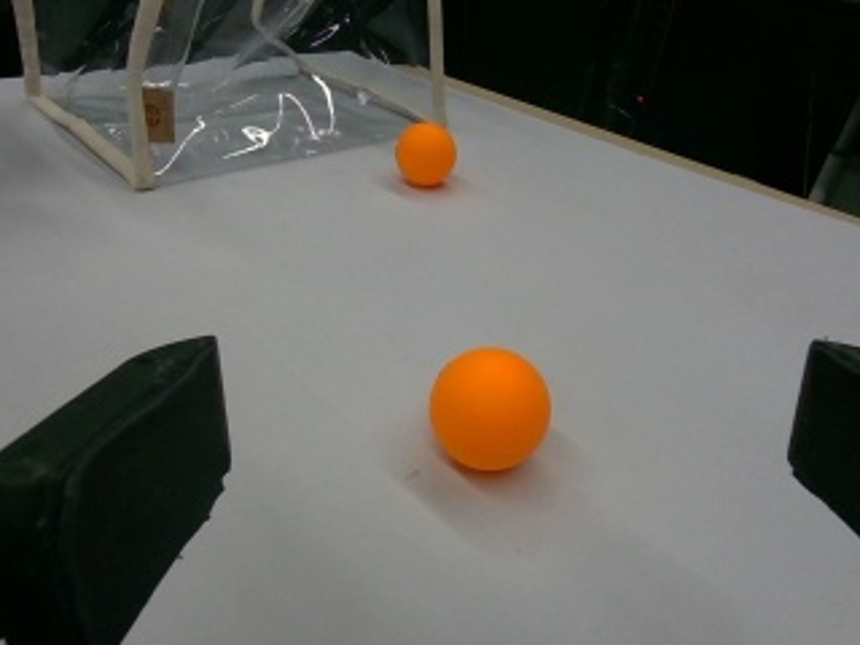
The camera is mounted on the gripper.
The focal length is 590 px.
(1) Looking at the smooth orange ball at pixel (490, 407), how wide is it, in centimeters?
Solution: 3.8 centimeters, roughly.
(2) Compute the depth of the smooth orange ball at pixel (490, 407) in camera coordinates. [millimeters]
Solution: I'd say 178 millimeters.
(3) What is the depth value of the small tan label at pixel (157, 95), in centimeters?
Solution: It's 34.0 centimeters away.
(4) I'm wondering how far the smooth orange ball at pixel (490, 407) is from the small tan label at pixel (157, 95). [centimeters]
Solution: I get 29.3 centimeters.
